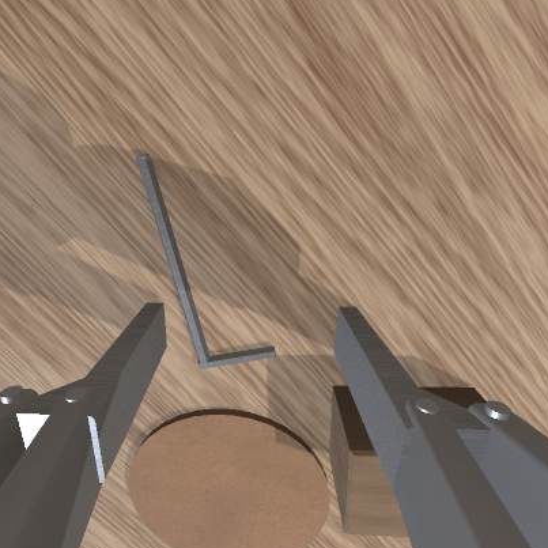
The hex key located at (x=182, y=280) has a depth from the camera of 0.129 m.
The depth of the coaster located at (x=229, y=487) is 0.160 m.
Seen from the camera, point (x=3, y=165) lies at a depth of 0.119 m.
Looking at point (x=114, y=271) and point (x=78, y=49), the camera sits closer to point (x=78, y=49).
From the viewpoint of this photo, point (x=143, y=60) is 0.111 m away.
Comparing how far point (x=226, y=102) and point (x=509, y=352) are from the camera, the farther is point (x=509, y=352).
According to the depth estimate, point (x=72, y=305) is 0.136 m from the camera.
